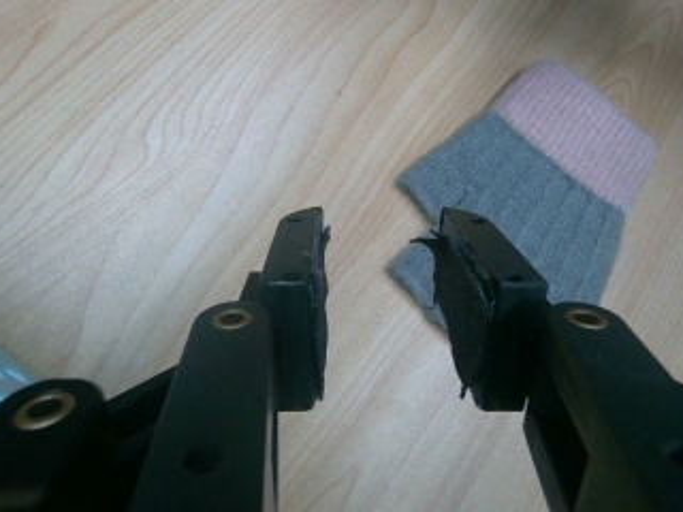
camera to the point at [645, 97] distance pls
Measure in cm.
That's 26.5 centimetres.
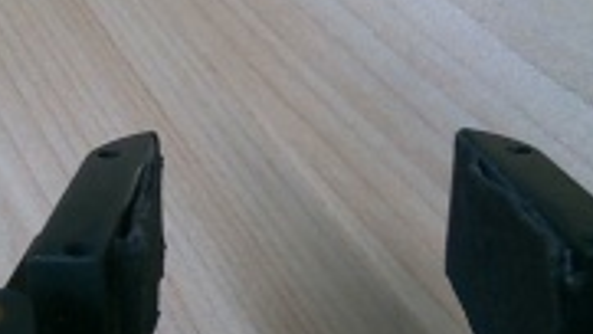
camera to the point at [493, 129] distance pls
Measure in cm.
That's 13.3 centimetres.
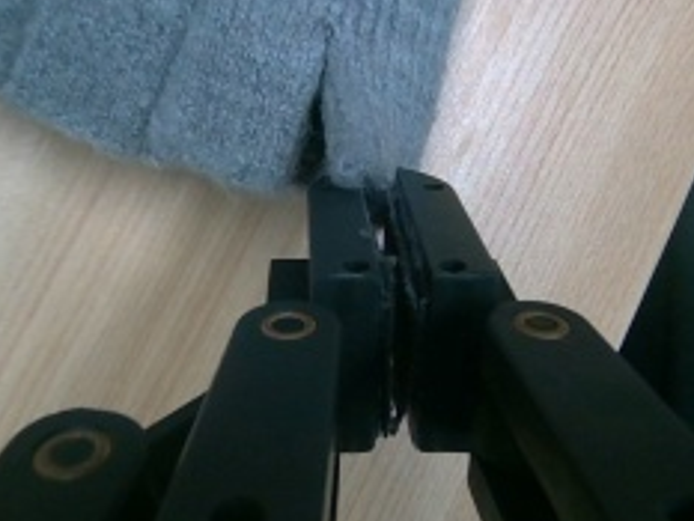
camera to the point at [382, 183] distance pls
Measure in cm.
That's 10.7 centimetres.
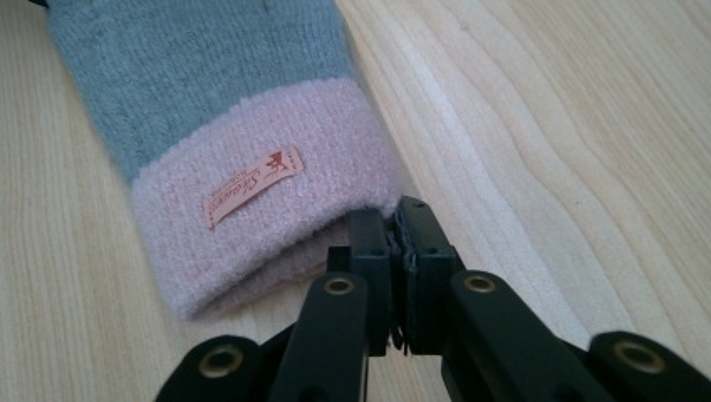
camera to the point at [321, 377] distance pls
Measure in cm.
That's 4.9 centimetres.
